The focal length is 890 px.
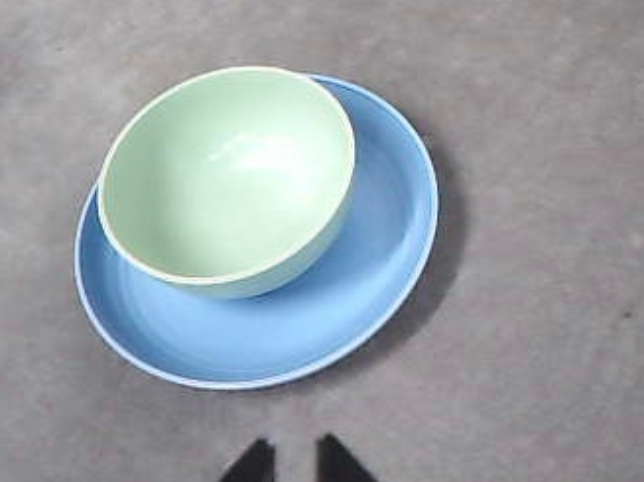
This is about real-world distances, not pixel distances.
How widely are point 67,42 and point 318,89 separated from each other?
23.1 centimetres

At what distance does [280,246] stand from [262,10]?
192 mm

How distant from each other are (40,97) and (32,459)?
24.8cm

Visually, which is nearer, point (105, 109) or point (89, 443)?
point (89, 443)

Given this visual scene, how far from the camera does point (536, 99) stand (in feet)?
1.63

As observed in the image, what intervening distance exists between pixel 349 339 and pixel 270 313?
4.8 cm

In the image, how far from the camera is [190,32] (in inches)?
22.95

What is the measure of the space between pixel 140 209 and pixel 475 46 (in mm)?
217

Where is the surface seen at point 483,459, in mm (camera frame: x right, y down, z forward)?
(72, 98, 401)

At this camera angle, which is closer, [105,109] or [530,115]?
[530,115]

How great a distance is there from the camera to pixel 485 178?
47.7 centimetres

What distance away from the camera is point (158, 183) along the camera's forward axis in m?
0.48

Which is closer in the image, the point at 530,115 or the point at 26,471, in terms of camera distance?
the point at 26,471

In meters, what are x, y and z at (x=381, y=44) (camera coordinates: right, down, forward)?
(0.036, -0.120, 0.543)

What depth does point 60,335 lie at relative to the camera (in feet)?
1.58

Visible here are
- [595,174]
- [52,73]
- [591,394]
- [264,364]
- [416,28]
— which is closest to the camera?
[591,394]

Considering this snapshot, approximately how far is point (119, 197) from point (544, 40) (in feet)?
0.84

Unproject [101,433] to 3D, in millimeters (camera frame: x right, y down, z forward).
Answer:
(-112, 98, 446)

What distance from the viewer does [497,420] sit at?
1.340ft

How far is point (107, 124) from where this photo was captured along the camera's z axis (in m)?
0.56

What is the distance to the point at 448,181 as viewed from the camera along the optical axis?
481 mm

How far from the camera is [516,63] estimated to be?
0.51 meters

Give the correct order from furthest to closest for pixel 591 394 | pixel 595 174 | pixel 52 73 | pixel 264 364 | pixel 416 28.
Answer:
pixel 52 73
pixel 416 28
pixel 595 174
pixel 264 364
pixel 591 394
